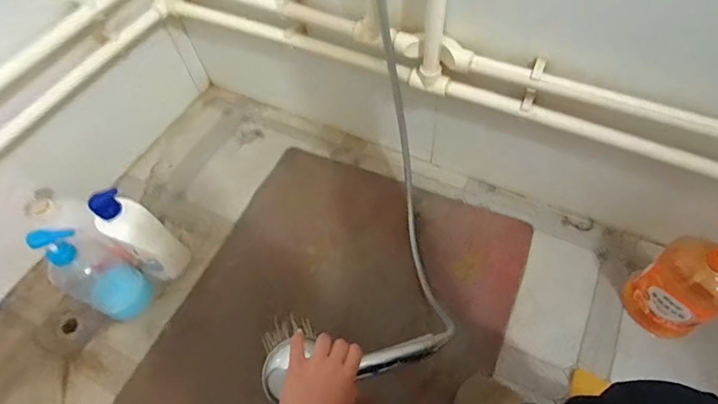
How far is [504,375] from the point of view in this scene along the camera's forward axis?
74.7 centimetres

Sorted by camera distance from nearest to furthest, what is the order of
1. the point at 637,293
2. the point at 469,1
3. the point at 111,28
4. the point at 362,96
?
the point at 469,1
the point at 637,293
the point at 111,28
the point at 362,96

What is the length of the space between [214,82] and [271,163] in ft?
0.969

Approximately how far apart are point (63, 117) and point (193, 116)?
273 mm

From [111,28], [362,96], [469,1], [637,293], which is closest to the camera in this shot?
[469,1]

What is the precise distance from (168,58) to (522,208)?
2.813ft

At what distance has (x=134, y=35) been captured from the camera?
889 mm

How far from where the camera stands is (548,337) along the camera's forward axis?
0.776 m

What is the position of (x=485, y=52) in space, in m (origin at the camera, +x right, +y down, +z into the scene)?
(0.208, -0.245, 0.709)

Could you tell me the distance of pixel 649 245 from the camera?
850 millimetres

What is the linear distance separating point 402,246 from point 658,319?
0.473m

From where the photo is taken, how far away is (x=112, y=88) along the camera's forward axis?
97.5 cm

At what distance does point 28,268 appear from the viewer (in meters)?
0.921

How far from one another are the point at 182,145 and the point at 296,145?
273mm

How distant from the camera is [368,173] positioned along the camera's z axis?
100.6 cm

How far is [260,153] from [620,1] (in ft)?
2.519

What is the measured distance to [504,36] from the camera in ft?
2.211

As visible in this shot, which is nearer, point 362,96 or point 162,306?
point 162,306

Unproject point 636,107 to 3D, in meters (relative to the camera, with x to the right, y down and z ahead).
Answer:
(0.392, -0.133, 0.595)

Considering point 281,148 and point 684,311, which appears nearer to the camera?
point 684,311

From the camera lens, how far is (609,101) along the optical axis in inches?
24.02

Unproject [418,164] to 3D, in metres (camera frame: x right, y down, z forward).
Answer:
(0.135, -0.084, 0.989)

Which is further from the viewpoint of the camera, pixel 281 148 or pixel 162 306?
pixel 281 148
